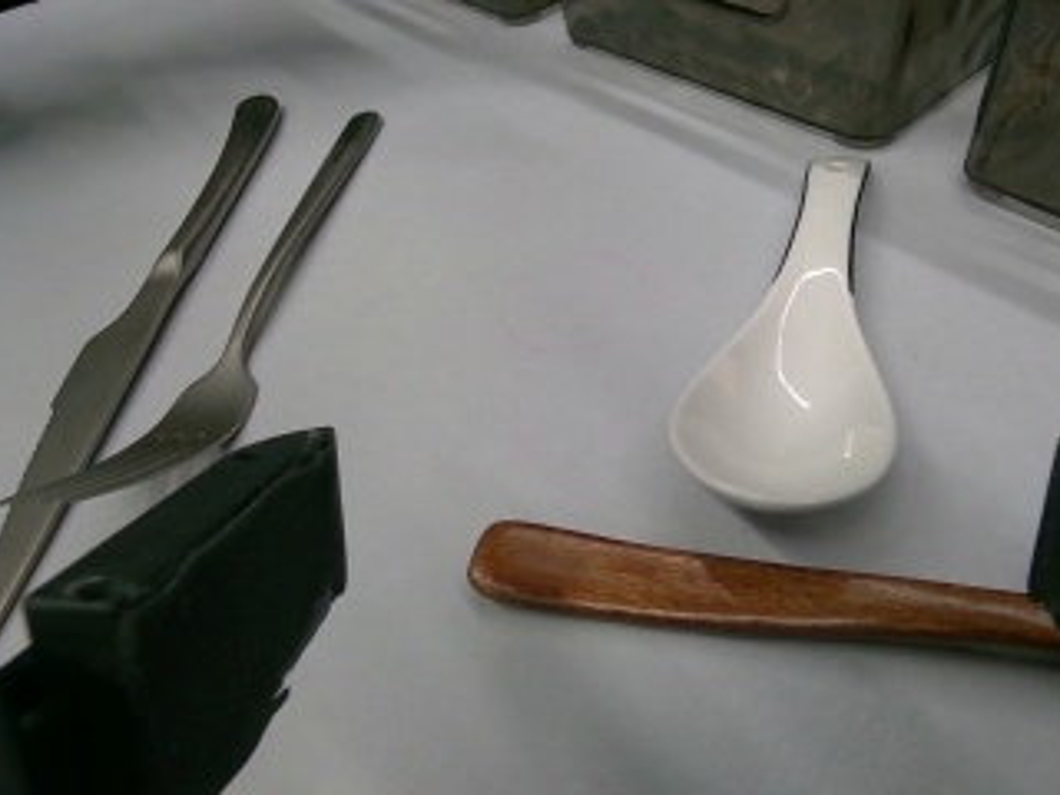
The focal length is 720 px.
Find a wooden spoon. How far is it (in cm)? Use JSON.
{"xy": [740, 591], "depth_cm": 12.8}
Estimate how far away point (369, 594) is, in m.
0.144
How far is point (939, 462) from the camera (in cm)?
14.5
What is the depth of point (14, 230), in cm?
26.1
